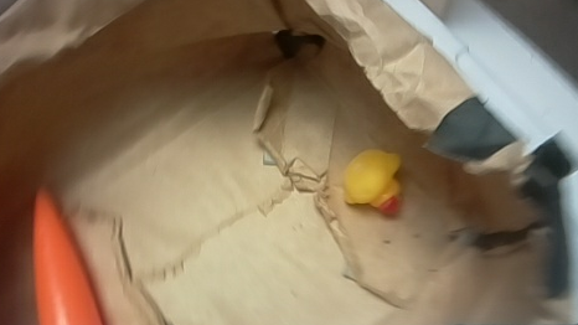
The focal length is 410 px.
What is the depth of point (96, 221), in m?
0.24
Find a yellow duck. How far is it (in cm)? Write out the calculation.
Pixel: (371, 184)
Endpoints: (372, 150), (372, 205)
Apparent size = 205 − 150 = 55 px
Physical size ≈ 2.9 cm
Depth = focal length × physical size ÷ apparent size = 410 × 2.9 ÷ 55 = 21.6 cm
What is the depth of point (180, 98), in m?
0.25
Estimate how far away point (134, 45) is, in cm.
20.4
